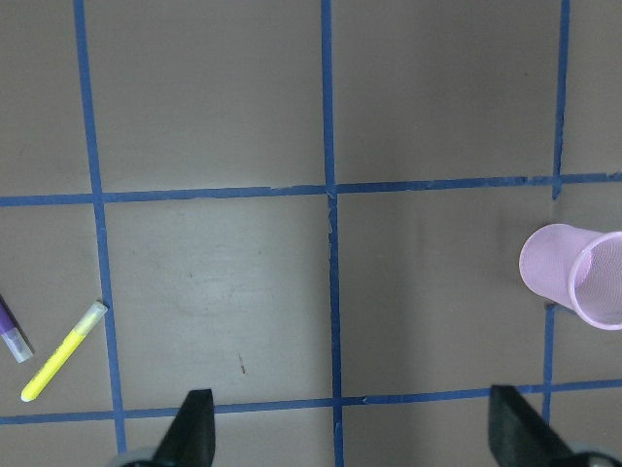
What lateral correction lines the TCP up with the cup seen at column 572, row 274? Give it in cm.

right 21.0 centimetres

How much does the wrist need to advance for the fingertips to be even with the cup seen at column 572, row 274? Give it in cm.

23.2 centimetres

